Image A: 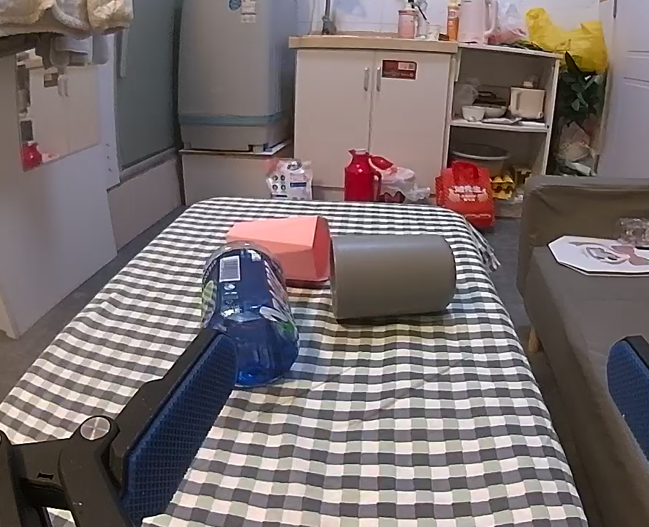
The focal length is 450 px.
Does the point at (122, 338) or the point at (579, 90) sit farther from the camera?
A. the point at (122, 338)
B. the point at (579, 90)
B
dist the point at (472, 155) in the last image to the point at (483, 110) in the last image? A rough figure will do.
0.2 meters
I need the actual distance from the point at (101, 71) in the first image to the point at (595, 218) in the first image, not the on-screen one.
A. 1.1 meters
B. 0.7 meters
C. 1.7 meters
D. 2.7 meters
C
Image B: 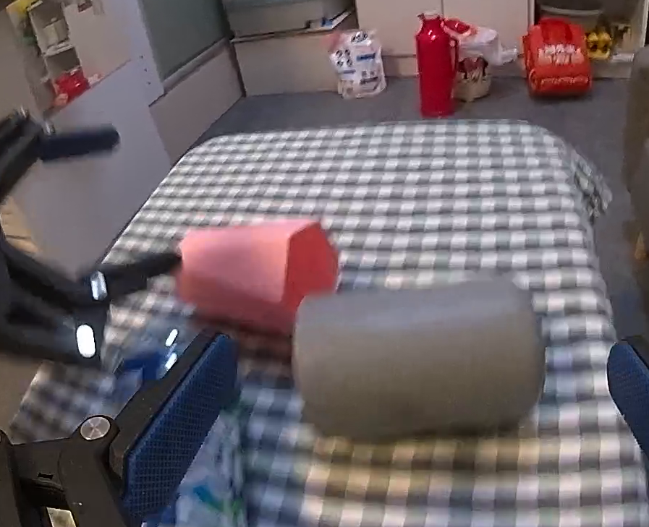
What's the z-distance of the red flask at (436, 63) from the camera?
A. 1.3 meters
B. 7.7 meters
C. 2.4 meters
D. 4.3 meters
A
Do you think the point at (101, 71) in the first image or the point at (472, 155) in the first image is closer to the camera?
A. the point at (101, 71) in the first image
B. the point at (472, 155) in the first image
A
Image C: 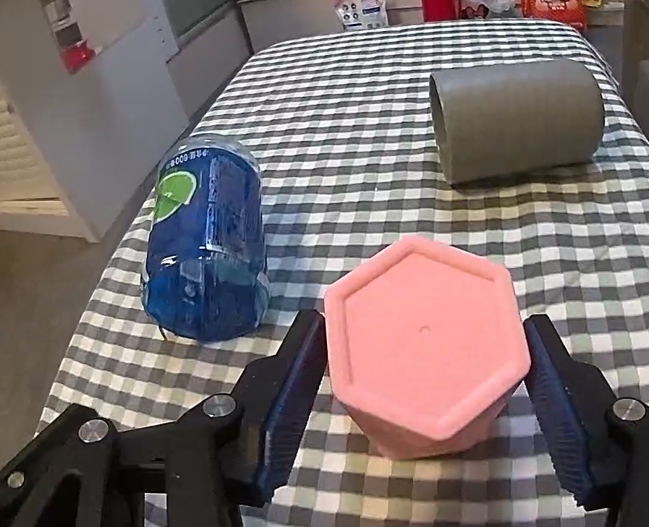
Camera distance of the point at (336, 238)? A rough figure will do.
0.3 meters
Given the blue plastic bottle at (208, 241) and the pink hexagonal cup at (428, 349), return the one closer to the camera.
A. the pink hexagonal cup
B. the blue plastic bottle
A
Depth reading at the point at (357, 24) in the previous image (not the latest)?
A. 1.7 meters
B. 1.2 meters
A
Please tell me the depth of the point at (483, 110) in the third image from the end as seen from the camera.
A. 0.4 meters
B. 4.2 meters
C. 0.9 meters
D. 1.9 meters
D
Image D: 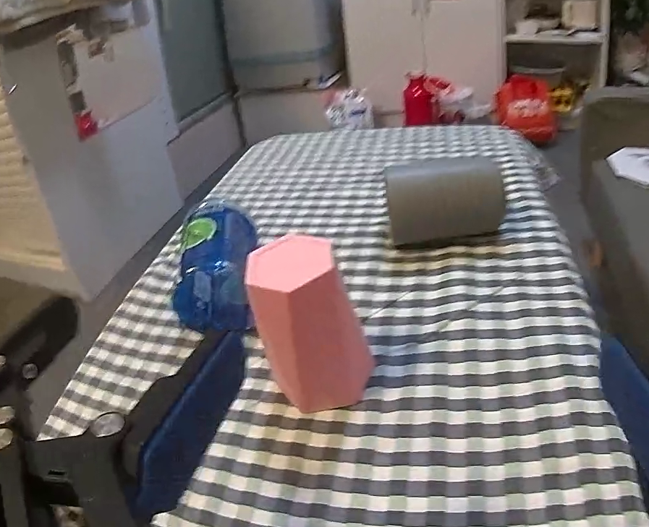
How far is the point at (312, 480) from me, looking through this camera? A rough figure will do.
0.2 meters
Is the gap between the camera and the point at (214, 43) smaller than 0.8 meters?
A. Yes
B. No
B
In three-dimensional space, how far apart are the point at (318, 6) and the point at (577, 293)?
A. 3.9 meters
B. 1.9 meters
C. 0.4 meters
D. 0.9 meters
B
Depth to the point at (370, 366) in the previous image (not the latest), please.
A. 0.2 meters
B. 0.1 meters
B
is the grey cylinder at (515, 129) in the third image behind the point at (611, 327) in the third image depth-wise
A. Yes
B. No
A
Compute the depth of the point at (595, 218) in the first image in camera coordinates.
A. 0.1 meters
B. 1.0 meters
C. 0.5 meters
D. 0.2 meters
B
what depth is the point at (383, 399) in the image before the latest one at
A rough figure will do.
0.1 meters
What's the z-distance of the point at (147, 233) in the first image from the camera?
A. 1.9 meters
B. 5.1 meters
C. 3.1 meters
A
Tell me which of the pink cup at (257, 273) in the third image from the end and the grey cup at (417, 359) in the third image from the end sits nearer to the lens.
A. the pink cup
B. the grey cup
B
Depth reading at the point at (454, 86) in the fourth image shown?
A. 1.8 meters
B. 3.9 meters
A
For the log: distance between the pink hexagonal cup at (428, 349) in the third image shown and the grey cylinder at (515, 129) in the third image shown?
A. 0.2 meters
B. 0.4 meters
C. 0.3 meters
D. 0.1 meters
A
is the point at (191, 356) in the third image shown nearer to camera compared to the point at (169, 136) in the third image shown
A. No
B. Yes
B
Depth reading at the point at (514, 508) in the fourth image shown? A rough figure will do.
0.2 meters
